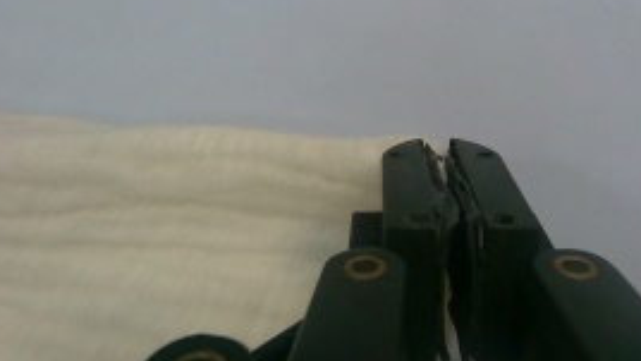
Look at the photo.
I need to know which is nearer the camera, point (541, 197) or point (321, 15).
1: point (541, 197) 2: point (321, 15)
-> 1
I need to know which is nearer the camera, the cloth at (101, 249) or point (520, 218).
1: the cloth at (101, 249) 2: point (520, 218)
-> 2
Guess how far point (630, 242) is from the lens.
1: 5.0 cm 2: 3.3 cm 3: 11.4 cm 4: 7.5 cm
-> 3
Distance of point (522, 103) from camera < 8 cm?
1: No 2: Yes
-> 1
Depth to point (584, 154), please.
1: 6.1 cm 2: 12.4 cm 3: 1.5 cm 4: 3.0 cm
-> 2
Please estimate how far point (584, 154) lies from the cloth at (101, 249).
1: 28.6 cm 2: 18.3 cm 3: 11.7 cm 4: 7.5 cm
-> 3
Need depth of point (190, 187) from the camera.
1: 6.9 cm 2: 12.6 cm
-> 2
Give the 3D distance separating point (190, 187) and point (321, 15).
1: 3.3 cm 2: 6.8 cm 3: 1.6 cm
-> 2
